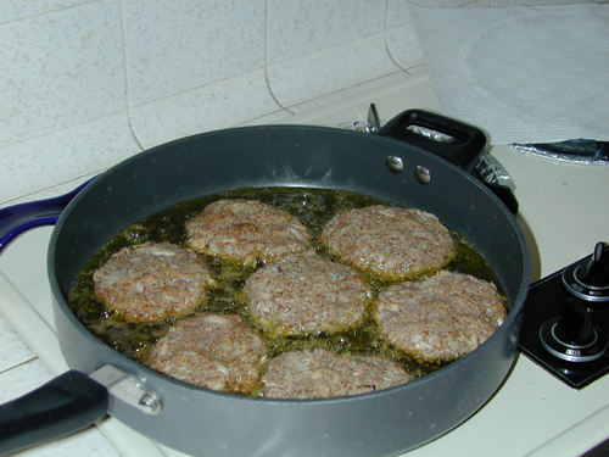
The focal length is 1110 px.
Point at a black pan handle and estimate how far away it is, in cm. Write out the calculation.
Location: (447, 144)
Edges: (398, 115), (518, 205)
Size in the image = √((518 − 398)² + (205 − 115)²) = 150 px
Physical size ≈ 10.4 cm
Distance = focal length × physical size / size in the image = 1110 × 10.4 / 150 = 77.0 cm
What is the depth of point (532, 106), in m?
0.88
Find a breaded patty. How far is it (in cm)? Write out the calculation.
Location: (329, 374)
Edges: (263, 378), (409, 374)
Size in the image = √((409 − 263)² + (378 − 374)²) = 146 px
Physical size ≈ 8.4 cm
Distance = focal length × physical size / size in the image = 1110 × 8.4 / 146 = 63.9 cm
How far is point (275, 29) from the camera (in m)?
0.88
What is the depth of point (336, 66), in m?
0.94
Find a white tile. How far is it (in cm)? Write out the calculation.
Location: (204, 110)
Edges: (133, 129), (268, 92)
Size in the image = √((268 − 133)² + (129 − 92)²) = 140 px
Physical size ≈ 11.1 cm
Distance = focal length × physical size / size in the image = 1110 × 11.1 / 140 = 88.0 cm
